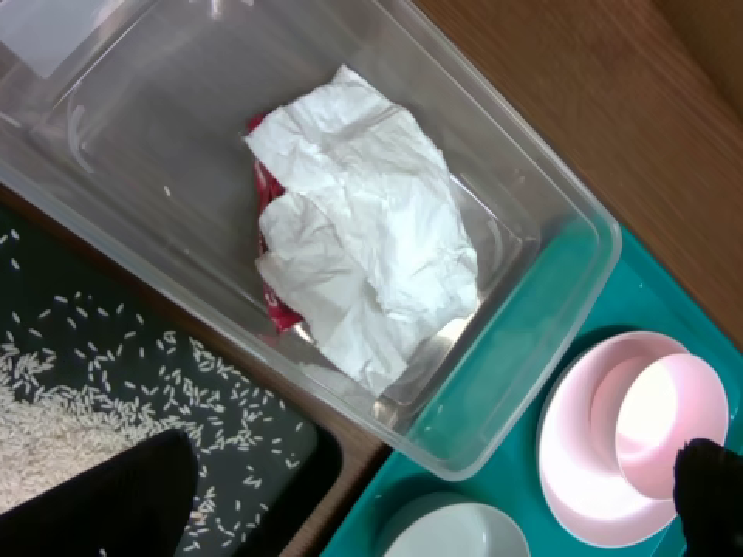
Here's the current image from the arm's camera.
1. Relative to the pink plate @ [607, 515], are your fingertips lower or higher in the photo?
higher
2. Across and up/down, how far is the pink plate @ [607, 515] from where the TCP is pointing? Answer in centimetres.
14.9 centimeters to the right, 30.8 centimeters down
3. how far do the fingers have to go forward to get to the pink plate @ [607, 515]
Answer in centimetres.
around 23.4 centimeters
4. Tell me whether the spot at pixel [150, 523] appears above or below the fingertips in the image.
below
